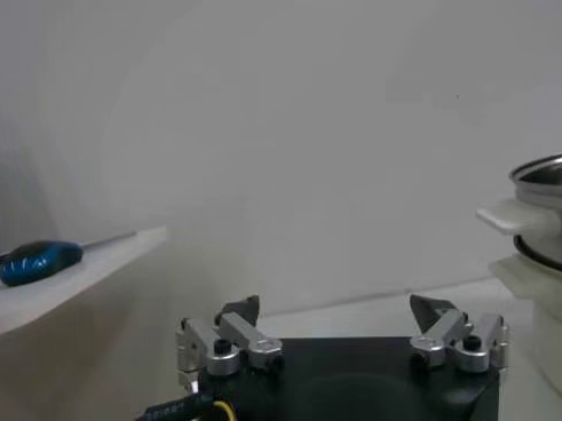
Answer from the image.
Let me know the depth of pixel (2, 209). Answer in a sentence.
Its depth is about 0.729 m.
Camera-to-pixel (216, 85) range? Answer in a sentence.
I'd say 0.638 m.
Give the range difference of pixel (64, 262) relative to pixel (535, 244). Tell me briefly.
by 0.135 m
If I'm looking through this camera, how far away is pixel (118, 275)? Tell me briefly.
0.721 m or so.
